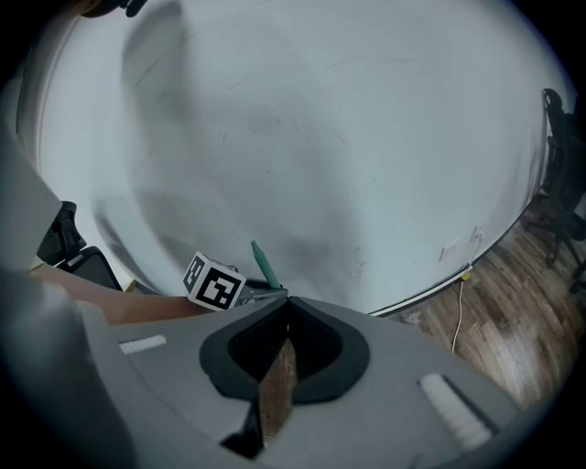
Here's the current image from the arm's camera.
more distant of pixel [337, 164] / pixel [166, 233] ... pixel [166, 233]
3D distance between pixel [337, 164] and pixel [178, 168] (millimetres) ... 317
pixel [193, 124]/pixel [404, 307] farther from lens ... pixel [404, 307]
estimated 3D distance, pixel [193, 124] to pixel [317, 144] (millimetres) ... 228
